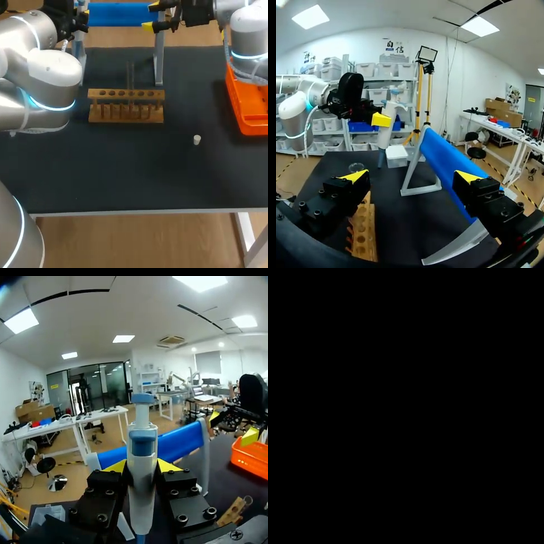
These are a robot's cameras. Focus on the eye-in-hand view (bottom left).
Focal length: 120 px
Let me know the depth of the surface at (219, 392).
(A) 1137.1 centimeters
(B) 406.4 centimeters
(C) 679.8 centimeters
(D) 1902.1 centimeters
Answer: B
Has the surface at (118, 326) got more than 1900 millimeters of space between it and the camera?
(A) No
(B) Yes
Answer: B
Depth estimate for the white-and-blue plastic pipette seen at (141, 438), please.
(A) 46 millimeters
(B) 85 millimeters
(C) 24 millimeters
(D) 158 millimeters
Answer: B
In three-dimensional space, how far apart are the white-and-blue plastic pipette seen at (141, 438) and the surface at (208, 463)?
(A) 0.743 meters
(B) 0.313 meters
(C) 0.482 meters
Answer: B
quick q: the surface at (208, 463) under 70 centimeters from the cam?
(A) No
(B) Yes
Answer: B
